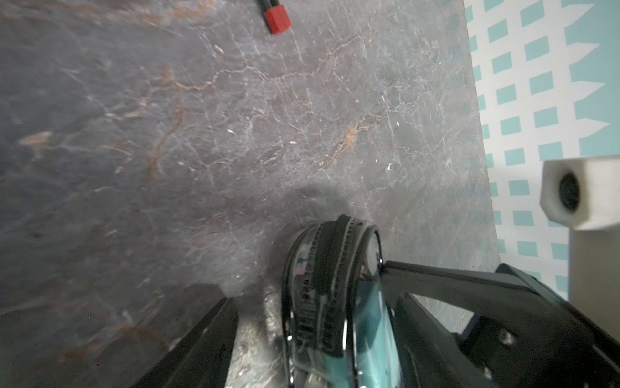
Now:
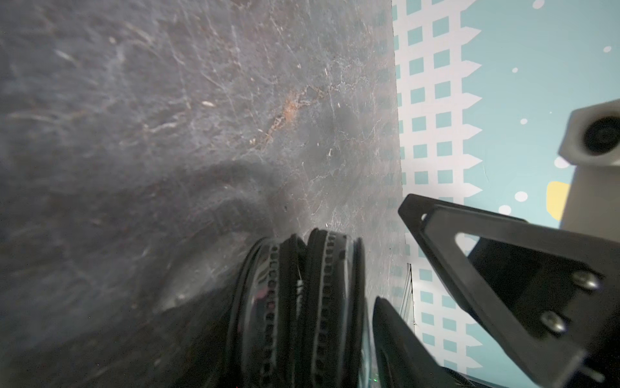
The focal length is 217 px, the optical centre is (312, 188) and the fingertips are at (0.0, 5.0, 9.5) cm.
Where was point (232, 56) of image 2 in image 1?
[307, 108]
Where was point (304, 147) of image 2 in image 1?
[363, 164]
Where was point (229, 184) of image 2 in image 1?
[306, 194]
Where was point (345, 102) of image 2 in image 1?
[404, 120]
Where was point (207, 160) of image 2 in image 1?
[292, 178]
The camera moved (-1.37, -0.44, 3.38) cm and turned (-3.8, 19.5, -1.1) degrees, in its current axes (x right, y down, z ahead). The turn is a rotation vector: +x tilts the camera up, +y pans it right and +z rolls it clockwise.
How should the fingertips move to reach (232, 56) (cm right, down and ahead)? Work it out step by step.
Match in image 1: (307, 108)
Lens distortion: small
Corrected for the turn = (307, 108) rotated by (3.8, -19.5, 1.1) degrees = (230, 84)
Disparity in y = 84 - 56 = 28 px
Pixels from centre = 84 - 188 = -104 px
Depth = (focal length × move down - pixels from centre × move ahead) / disparity = (217 × (-0.44) - (-104) × 3.38) / 28 = (-95.48 - (-351.52)) / 28 = 256.04 / 28 = 9.1 cm
Right of the camera ≈ -3.4 cm
Down from the camera ≈ -5.2 cm
From the fingertips = (right, down, depth) - fingertips = (-3.4, -5.2, 9.1) - (0.0, 5.0, 9.5) = (-3.4, -10.2, -0.4) cm
Between the fingers? no
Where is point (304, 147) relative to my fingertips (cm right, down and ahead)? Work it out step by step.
Match in image 1: (363, 164)
Lens distortion: small, but non-square pixels can throw off triangulation
Depth ≈ 14.3 cm
Right of the camera ≈ -0.5 cm
Down from the camera ≈ -2.5 cm
From the fingertips = (right, down, depth) - fingertips = (-0.5, -2.5, 14.3) - (0.0, 5.0, 9.5) = (-0.5, -7.5, 4.8) cm
Between the fingers? no
